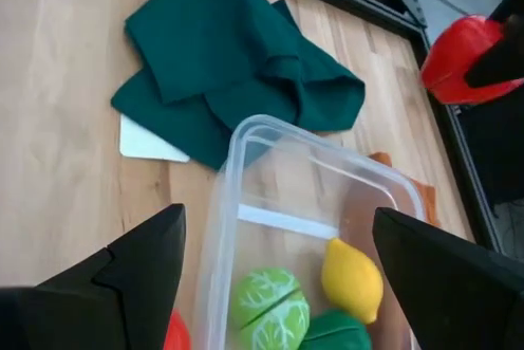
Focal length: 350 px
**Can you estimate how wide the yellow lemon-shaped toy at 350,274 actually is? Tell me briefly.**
1.8 in

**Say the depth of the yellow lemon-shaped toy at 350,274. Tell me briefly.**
Its depth is about 9.7 in.

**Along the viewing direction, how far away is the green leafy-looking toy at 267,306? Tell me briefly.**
Estimated at 7.8 in.

